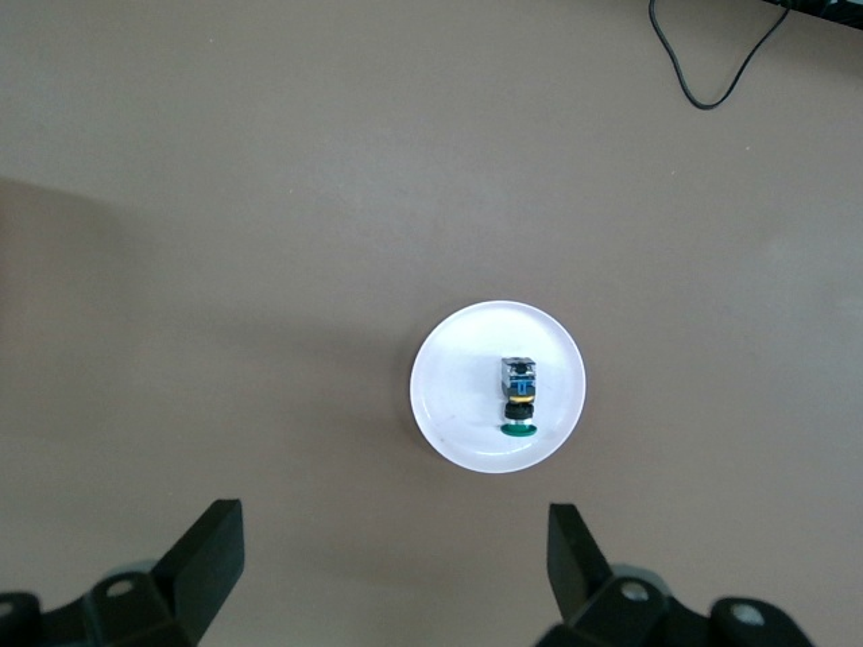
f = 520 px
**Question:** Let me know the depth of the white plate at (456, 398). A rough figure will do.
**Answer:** Roughly 55cm

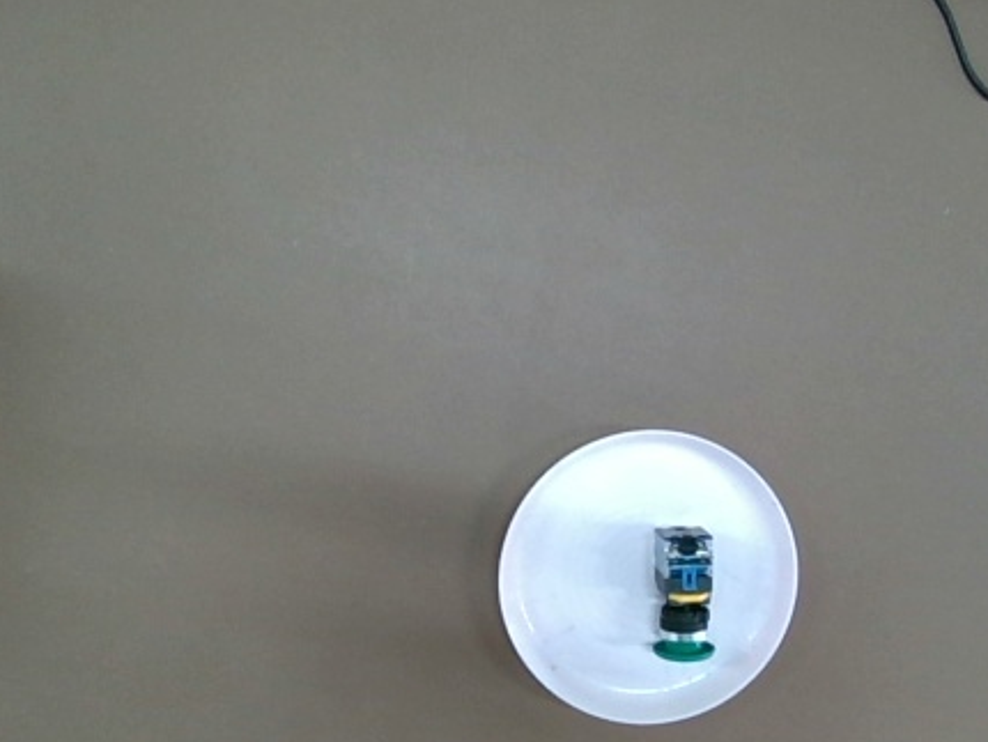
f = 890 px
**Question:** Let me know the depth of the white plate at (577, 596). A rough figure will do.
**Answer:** Roughly 55cm

